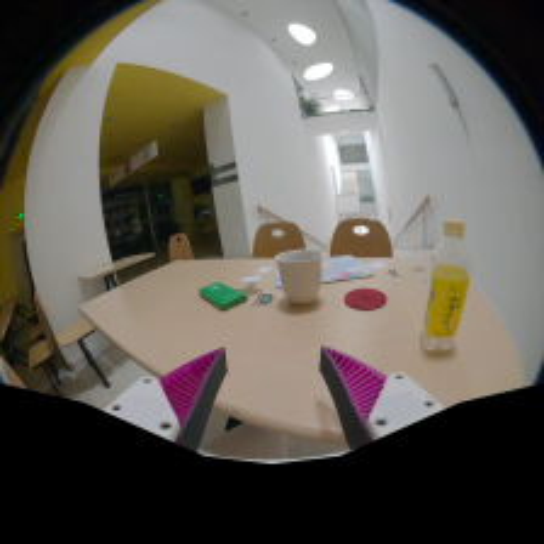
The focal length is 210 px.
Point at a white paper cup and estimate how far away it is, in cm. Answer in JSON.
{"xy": [302, 268], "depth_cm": 36.8}
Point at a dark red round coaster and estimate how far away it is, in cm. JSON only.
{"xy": [360, 299], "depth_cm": 38.7}
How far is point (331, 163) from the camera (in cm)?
498.3
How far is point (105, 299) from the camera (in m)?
0.588
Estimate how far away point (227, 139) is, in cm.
317.5
